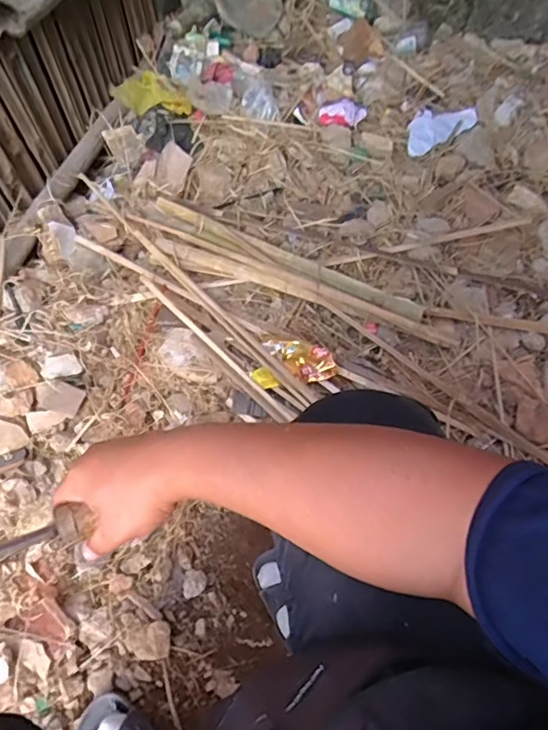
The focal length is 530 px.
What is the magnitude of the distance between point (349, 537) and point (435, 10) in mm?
1528

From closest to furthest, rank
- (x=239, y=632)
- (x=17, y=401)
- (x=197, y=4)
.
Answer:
(x=239, y=632) < (x=17, y=401) < (x=197, y=4)

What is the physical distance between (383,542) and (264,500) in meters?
0.082

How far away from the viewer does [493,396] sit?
2.891ft

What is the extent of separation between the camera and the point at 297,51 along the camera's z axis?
135.0 cm

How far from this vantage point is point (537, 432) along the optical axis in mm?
830

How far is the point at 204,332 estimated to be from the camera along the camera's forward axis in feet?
3.012

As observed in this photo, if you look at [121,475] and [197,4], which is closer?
[121,475]

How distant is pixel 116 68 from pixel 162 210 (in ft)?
1.507

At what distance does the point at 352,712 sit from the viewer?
0.879 feet

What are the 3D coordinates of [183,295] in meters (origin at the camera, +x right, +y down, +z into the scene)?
(-0.165, -0.127, 0.964)

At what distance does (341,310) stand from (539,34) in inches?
42.20

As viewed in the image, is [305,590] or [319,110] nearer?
[305,590]

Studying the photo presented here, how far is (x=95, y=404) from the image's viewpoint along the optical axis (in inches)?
33.73

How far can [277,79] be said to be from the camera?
1.261 metres

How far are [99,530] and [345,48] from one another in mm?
1375

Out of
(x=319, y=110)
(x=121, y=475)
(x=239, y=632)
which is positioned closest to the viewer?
(x=121, y=475)

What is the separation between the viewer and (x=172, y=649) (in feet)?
2.364

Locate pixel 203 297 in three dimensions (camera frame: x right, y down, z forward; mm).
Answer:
(-126, -122, 948)

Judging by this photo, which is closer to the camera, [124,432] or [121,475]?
[121,475]

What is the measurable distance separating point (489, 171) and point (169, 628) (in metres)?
1.057

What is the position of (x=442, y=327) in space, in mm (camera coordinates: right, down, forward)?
(296, -66, 933)

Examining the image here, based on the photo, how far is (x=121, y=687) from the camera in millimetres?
697
